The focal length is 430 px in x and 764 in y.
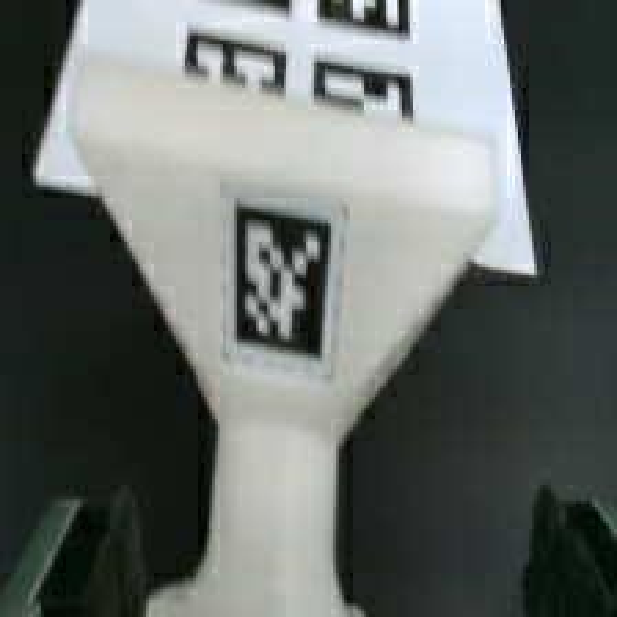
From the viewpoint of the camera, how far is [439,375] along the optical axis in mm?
167

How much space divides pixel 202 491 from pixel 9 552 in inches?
2.44

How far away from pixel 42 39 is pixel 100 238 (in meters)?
0.079

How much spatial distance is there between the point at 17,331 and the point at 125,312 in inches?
1.54

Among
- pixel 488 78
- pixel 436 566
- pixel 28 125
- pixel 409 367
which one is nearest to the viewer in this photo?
pixel 436 566

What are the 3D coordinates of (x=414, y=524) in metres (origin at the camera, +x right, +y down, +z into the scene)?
(0.035, 0.043, 0.150)

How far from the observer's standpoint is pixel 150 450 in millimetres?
153

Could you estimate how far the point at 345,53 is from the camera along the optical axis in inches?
8.68

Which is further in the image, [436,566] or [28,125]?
[28,125]

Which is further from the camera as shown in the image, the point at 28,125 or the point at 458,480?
the point at 28,125

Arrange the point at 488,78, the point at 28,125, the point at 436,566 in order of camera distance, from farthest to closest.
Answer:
the point at 488,78 > the point at 28,125 > the point at 436,566

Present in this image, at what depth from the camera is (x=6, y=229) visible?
0.583 feet

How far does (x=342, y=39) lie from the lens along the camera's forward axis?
0.224 m

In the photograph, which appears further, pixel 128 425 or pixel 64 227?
pixel 64 227

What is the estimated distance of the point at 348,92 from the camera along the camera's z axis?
0.213 meters

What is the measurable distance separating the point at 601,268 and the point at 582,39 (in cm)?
8.6

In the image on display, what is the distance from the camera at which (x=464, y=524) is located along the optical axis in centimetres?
15.0

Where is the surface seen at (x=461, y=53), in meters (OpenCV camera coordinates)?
(0.076, -0.072, 0.224)

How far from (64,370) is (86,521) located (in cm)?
10.2

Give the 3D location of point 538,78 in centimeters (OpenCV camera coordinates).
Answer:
(11.4, -6.4, 22.0)

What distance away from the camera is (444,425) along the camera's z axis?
16.1 cm

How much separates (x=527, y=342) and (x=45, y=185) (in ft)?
0.664

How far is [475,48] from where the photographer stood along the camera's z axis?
8.87 inches
